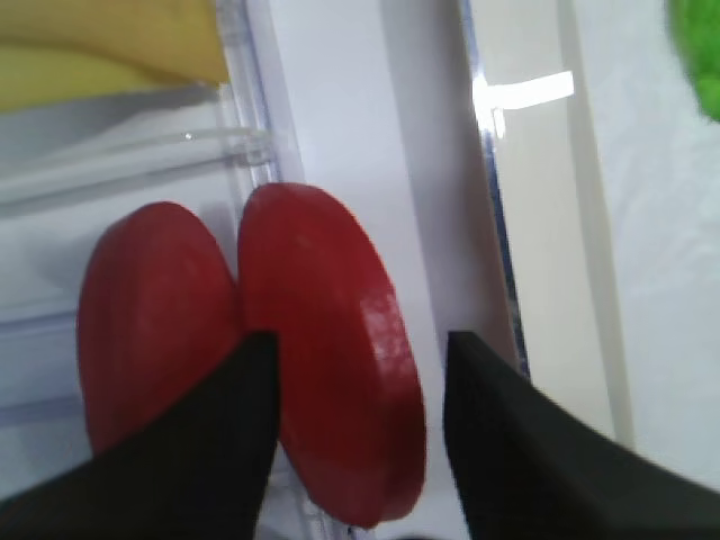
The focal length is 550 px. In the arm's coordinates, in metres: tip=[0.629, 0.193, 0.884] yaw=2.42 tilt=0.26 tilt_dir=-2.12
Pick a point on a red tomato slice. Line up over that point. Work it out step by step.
Red tomato slice: at (316, 286)
Spot straight below the gripper: (366, 371)
Error right in the image ≈ -0.009 m
Error up in the image ≈ 0.020 m
Image right, in the arm's axes = (cos(yaw), sin(yaw)) = (cos(2.42), sin(2.42)) = (-0.751, 0.661)
Image up, in the arm's axes = (-sin(yaw), cos(yaw)) = (-0.661, -0.751)
Move = error right × image right + error up × image up = -0.009 × (-0.751, 0.661) + 0.020 × (-0.661, -0.751) = (-0.006, -0.021) m
Goal = tip + move = (0.629, 0.193) + (-0.006, -0.021) = (0.623, 0.172) m
Distance to move = √((-0.006)² + (-0.021)²) = 0.022 m
Already lined up (within 0.02 m)? 0.022 ≥ 0.02, so no
